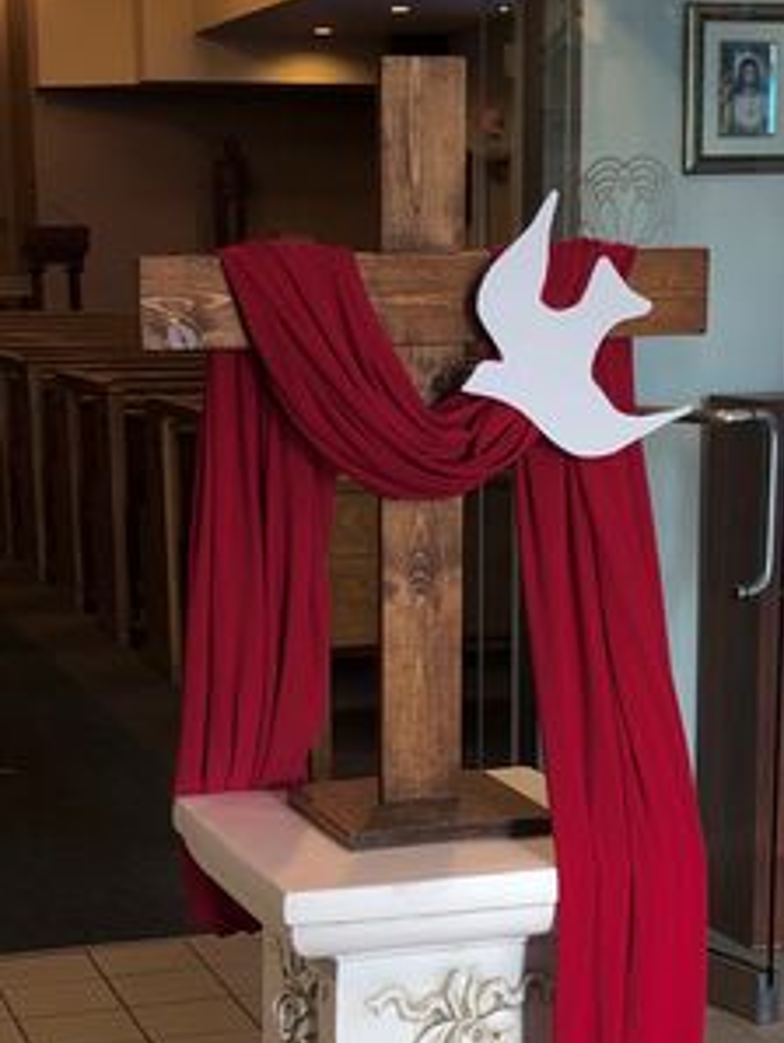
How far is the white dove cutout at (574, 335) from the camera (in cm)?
209.4
